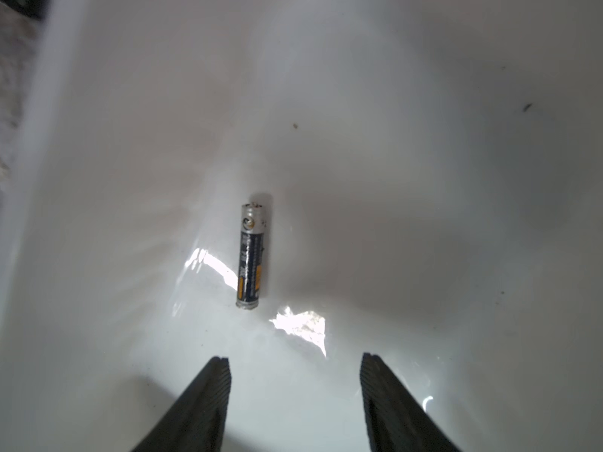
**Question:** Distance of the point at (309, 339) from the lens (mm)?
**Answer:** Roughly 122 mm.

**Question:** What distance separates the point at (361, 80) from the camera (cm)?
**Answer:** About 10.0 cm from the camera.

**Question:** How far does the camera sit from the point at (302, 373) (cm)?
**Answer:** Looks like 12.6 cm.

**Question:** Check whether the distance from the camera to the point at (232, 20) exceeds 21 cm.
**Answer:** no

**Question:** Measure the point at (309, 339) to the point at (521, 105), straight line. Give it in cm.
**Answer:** Just about 12.5 cm.

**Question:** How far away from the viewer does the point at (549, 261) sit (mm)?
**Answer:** Maybe 109 mm.

